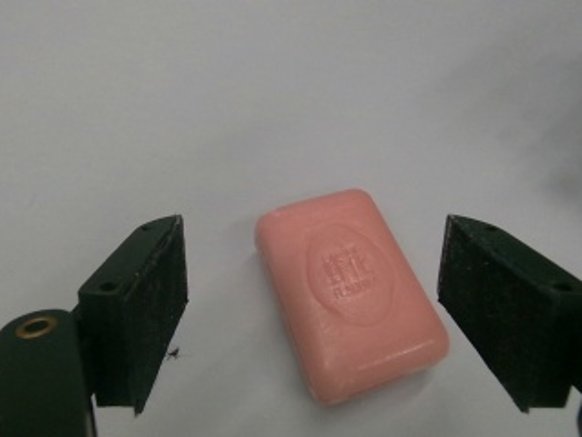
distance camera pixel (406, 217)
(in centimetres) About 19.9 centimetres.
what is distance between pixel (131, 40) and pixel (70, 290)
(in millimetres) Approximately 178 millimetres.
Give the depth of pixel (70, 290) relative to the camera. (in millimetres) Close to 168 millimetres.
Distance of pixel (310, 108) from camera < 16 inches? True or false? True
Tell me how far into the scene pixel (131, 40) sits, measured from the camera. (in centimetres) About 26.1 centimetres from the camera.
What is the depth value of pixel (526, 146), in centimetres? 23.0 centimetres, roughly.
